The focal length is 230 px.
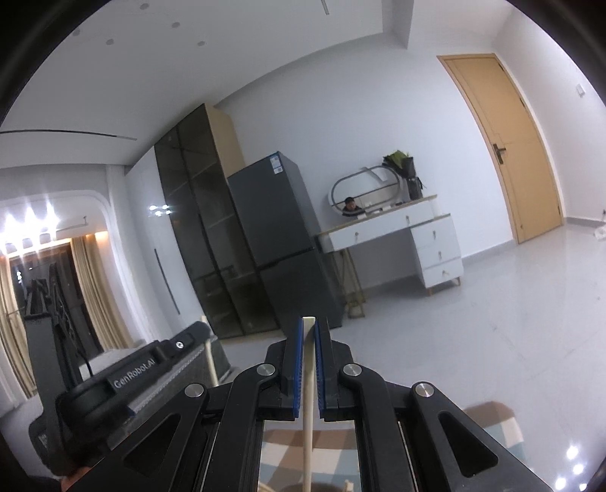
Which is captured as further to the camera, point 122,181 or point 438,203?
point 122,181

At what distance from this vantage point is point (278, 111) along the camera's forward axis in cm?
197.2

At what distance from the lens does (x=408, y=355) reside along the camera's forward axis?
107.2 centimetres

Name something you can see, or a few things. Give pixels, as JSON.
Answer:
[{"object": "paler chopstick", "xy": [308, 382]}, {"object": "glass cabinet", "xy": [197, 227]}]

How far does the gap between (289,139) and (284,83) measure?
68.1 cm

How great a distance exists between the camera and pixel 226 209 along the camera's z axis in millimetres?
1840

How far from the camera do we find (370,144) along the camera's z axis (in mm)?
1848

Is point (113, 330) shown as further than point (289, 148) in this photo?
Yes

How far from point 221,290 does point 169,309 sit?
87.4 cm

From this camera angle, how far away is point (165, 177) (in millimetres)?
1946

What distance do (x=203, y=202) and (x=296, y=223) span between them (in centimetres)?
93.1

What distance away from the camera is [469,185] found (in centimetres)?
170.4

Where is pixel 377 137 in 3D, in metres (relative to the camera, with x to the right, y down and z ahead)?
(0.614, -1.128, 1.820)

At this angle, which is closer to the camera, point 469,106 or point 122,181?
point 469,106

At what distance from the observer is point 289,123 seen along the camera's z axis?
1.978 m

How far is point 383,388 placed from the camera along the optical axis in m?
0.064

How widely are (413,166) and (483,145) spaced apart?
2.960 ft

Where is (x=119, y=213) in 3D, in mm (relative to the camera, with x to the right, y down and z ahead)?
(-2226, -577, 2015)
